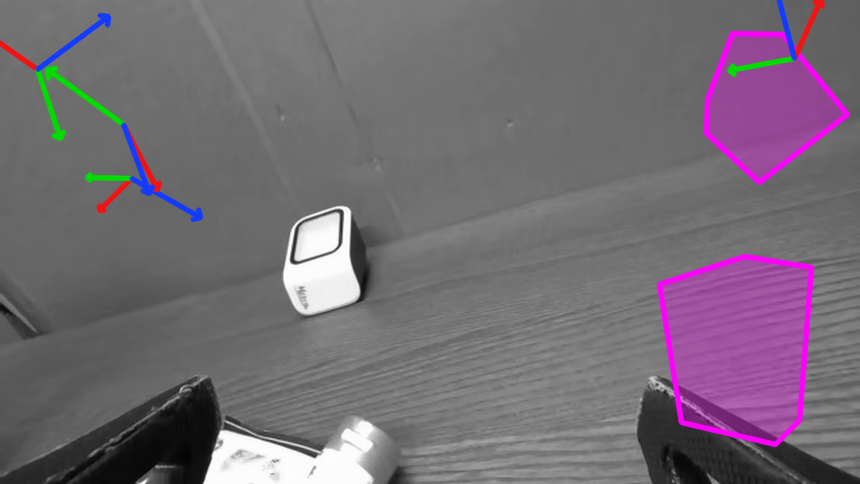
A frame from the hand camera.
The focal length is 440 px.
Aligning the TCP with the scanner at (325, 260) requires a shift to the left.
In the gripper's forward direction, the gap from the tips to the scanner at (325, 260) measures 39.3 centimeters.
